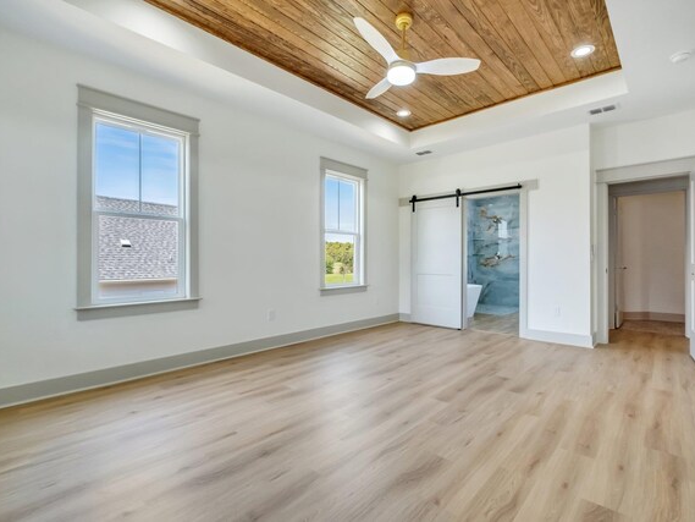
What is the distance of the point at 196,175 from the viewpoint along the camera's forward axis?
368cm

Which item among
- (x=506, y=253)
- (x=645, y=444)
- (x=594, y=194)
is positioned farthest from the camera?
(x=506, y=253)

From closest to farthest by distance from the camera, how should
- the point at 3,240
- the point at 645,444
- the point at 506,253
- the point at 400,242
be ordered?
the point at 645,444 < the point at 3,240 < the point at 400,242 < the point at 506,253

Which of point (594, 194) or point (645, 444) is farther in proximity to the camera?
point (594, 194)

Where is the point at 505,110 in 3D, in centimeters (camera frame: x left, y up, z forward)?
(-198, 188, 438)

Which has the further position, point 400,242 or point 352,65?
point 400,242

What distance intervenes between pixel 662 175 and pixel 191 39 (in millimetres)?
5210

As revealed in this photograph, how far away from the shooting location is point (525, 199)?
15.6 feet

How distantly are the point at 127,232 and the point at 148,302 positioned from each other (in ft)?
2.17

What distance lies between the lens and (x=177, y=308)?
3557 millimetres

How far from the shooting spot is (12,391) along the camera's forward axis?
8.86 ft

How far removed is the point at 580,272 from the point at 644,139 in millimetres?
1734

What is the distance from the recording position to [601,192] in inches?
180

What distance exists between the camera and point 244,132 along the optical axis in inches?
161

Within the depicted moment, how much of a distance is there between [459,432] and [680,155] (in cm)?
420

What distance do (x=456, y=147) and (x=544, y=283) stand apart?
7.51 feet

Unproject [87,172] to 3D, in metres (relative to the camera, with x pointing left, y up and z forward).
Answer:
(2.15, 0.73, 3.02)

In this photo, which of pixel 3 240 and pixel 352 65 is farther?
pixel 352 65

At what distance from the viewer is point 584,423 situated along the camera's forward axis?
229 centimetres

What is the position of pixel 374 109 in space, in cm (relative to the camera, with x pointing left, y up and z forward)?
(-36, 197, 462)

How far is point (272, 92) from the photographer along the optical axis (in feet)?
11.8

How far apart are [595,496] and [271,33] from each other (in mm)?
3808

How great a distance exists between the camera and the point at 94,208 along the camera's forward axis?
10.2 feet
